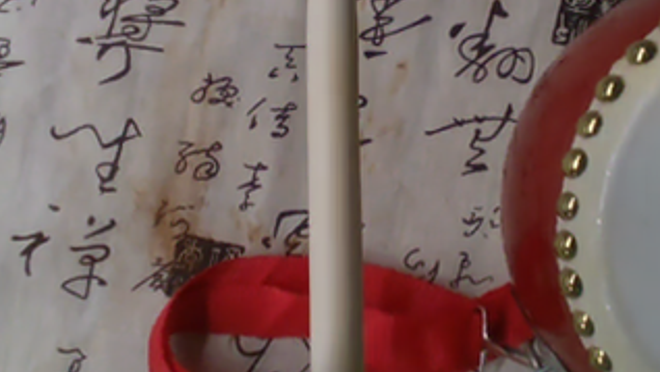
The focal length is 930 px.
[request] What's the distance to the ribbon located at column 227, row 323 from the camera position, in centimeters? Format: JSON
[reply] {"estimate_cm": 41.2}
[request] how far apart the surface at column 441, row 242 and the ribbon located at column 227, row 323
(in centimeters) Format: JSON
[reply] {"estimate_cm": 9.9}
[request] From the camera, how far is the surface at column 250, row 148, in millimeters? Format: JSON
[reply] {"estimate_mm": 407}
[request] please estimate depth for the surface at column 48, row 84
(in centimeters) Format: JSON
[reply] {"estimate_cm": 40.9}
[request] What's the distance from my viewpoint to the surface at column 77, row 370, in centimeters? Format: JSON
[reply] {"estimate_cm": 41.9}
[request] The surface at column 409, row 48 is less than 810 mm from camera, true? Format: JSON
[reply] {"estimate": true}
